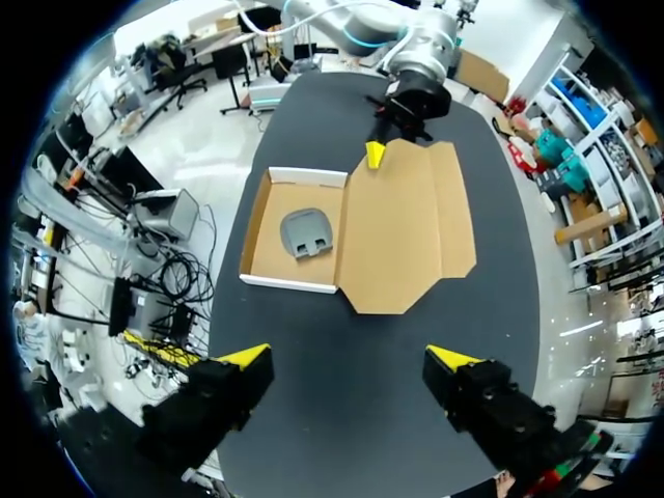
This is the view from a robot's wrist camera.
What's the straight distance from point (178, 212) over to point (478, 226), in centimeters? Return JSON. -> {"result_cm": 124.1}
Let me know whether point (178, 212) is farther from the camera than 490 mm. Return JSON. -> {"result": true}
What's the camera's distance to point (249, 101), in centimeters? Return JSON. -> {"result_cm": 140.0}
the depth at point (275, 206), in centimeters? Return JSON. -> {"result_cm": 36.4}
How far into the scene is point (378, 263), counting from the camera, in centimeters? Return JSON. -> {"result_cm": 27.2}
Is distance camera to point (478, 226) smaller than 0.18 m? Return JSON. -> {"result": false}
